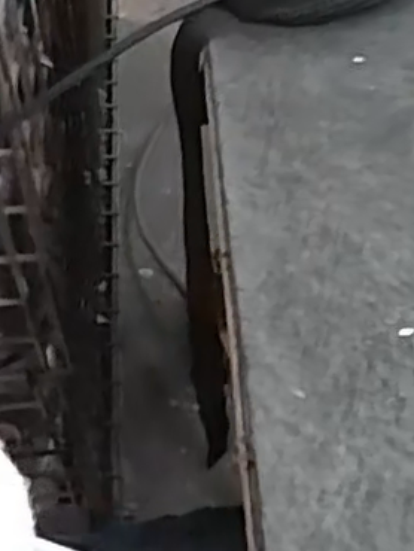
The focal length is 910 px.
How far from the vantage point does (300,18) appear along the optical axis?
465 mm

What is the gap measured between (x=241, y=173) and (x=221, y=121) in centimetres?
3.4

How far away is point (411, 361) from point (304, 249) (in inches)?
2.51

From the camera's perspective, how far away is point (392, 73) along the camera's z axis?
45.4cm

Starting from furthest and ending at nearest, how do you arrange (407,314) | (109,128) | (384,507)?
1. (109,128)
2. (407,314)
3. (384,507)

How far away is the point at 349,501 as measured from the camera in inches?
13.24

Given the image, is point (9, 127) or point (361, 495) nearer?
point (361, 495)

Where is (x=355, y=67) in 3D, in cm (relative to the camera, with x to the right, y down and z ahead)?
(7.5, -10.5, 45.5)

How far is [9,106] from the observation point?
1.537ft

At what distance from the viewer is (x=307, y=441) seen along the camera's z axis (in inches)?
13.72

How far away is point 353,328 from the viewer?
0.373 metres

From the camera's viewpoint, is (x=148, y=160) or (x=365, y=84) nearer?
(x=365, y=84)

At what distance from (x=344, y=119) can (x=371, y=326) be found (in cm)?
11.3

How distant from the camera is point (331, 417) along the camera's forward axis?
13.87 inches

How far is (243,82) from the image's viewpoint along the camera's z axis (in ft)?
1.446

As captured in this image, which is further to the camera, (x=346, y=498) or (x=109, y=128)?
(x=109, y=128)

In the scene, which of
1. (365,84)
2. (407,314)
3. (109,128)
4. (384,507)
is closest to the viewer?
(384,507)

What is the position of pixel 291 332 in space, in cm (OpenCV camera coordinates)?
(3.4, 2.2, 37.1)

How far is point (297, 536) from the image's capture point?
0.331m

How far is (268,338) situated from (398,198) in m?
0.094

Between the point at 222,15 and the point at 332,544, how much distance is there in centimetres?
26.5

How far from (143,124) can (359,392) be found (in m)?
1.101

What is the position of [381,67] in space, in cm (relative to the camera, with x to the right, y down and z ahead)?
(8.9, -10.6, 45.6)
